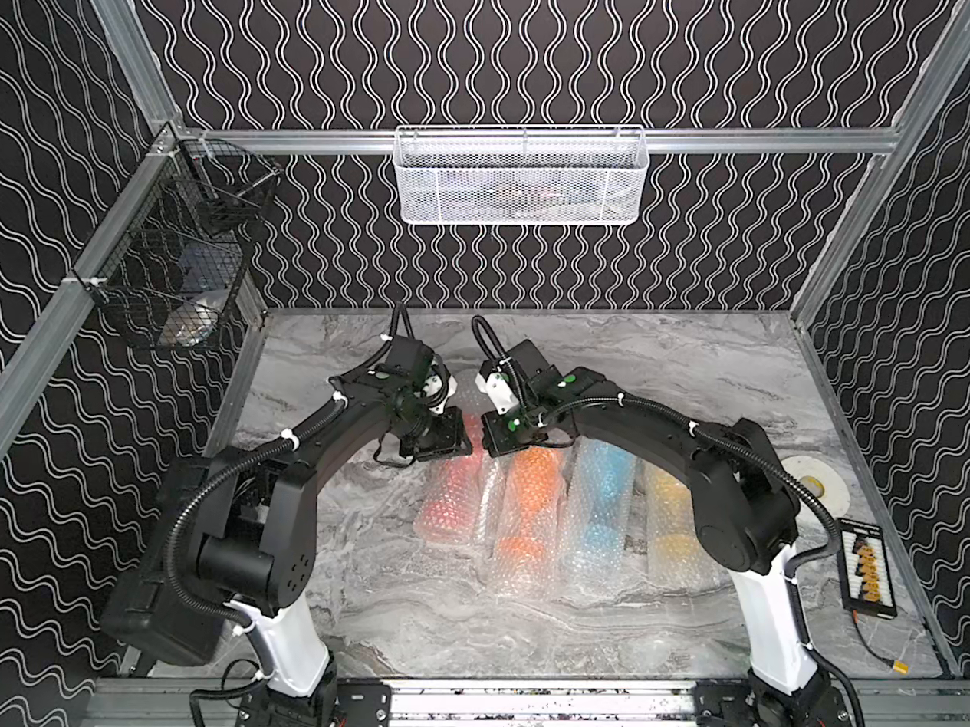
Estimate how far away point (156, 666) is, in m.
0.81
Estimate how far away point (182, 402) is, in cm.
99.4
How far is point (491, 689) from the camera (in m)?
0.79
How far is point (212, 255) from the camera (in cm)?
92.2
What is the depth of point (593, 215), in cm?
92.7
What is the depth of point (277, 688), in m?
0.63
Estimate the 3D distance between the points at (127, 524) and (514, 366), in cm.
62.4
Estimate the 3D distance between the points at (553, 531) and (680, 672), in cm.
25.5
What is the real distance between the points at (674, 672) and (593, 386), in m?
0.43
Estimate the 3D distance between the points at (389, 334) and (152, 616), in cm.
43.8
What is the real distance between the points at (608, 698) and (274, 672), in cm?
44.8
